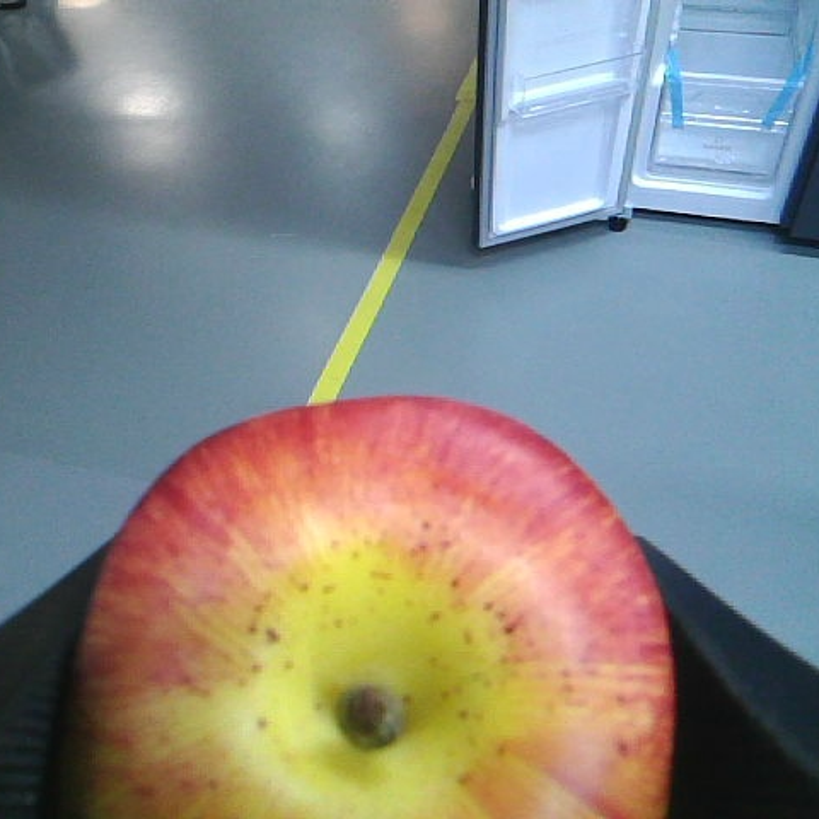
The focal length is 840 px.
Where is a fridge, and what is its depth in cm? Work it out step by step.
Location: (673, 106)
Edge pixels: (476, 123), (811, 123)
Size in pixels = 811 - 476 = 335 px
Real size: about 75.6 cm
Distance = focal length * real size / size in pixels = 840 * 75.6 / 335 = 189.6 cm
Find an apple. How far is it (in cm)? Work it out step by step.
Location: (374, 606)
Edge pixels: (91, 607), (662, 607)
Size in pixels = 662 - 91 = 571 px
Real size: about 6.1 cm
Distance = focal length * real size / size in pixels = 840 * 6.1 / 571 = 9.0 cm
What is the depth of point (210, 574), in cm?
8.8
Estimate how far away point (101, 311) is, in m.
2.008
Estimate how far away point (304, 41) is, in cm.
302.6
